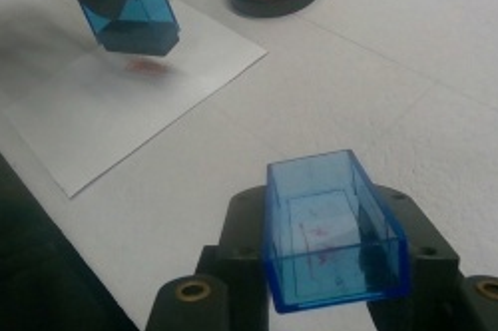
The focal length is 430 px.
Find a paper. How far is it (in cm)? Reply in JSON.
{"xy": [98, 110], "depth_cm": 27.1}
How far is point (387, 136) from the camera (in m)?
0.227
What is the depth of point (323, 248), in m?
0.076
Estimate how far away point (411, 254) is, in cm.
7.4
